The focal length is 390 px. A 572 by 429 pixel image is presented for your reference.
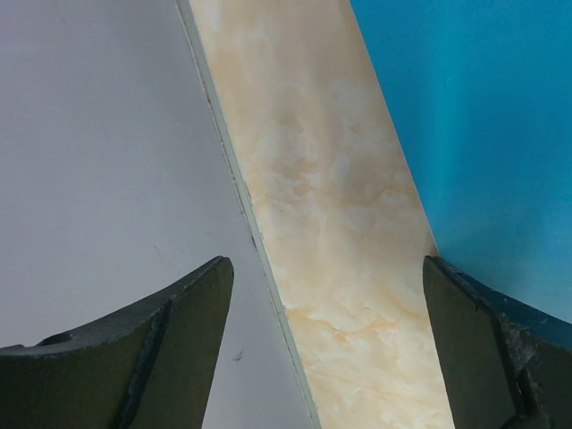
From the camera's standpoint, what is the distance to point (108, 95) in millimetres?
199

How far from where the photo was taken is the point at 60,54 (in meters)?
0.185

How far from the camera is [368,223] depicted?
6.09 inches

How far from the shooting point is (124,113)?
20.5 cm

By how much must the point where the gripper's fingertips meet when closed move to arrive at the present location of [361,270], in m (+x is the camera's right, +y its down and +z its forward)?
(0.017, 0.005, 0.019)

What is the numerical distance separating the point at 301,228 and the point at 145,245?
9.3 centimetres

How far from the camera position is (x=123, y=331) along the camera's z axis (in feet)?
0.263

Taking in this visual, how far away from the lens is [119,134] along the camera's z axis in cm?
20.5

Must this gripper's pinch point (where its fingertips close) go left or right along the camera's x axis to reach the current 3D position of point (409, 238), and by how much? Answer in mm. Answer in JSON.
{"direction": "right", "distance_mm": 32}

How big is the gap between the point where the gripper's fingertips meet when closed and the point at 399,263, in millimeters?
30

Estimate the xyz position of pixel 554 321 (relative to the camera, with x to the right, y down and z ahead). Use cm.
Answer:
(6.0, 2.4, 8.0)

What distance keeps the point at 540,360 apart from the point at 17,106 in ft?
0.674

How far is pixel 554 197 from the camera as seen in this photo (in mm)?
106

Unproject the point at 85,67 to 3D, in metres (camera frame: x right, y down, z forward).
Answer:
(-0.094, -0.069, 0.192)

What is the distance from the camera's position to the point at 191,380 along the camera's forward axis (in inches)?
4.26

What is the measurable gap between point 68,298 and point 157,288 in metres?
0.045

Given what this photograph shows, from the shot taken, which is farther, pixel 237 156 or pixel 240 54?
pixel 237 156

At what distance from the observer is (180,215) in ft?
0.772

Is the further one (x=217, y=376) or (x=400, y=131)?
(x=217, y=376)

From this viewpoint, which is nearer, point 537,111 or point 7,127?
point 537,111

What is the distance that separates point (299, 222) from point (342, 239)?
0.023 m

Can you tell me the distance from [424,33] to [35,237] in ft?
0.582

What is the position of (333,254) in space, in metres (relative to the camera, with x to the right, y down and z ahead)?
(0.022, 0.018, 0.173)

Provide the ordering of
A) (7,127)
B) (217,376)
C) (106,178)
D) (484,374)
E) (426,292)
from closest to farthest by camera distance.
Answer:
(484,374), (426,292), (7,127), (106,178), (217,376)

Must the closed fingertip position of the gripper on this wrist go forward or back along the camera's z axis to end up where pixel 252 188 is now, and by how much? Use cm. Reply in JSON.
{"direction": "forward", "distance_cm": 3.9}

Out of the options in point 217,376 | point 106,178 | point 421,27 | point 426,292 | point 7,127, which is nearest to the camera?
point 421,27

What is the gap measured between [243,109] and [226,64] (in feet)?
0.063
